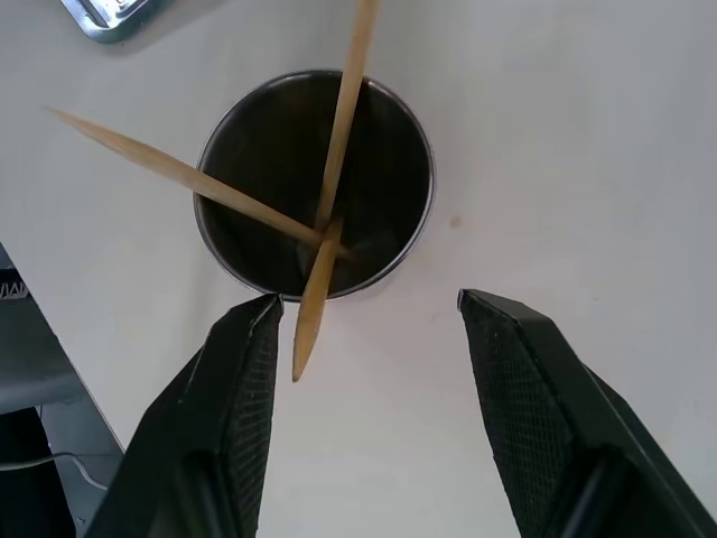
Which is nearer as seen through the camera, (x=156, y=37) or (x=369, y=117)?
(x=369, y=117)

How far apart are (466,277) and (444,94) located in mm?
91

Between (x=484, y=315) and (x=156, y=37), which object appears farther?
(x=156, y=37)

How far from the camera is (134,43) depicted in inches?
9.63

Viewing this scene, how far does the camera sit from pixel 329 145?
155mm

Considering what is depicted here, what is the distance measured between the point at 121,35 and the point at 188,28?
0.118 ft

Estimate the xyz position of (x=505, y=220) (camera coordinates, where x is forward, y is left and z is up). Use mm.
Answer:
(196, -67, 21)

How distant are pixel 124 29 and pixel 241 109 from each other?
0.16 m

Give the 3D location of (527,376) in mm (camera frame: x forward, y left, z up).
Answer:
(70, -27, -17)

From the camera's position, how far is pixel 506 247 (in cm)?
19.3

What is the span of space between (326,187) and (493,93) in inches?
4.52

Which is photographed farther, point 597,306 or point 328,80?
point 597,306

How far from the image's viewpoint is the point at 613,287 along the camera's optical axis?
18.6 cm

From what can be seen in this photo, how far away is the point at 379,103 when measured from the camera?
135mm

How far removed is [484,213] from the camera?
0.20 metres

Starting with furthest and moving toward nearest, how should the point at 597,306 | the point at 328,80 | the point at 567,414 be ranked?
1. the point at 597,306
2. the point at 328,80
3. the point at 567,414

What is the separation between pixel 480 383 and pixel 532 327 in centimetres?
2.4

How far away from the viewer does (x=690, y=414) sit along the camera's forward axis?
17.2cm

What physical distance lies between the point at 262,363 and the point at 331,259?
2.91 inches

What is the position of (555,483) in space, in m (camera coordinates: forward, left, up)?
(0.062, -0.028, -0.030)

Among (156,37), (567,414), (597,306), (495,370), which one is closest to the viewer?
(567,414)

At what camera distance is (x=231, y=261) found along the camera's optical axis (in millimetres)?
128

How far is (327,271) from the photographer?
0.477 feet
